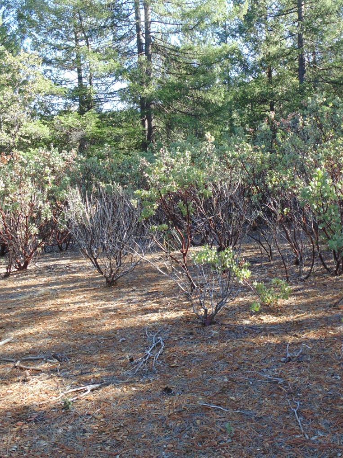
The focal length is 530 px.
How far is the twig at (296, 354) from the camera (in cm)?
469.0
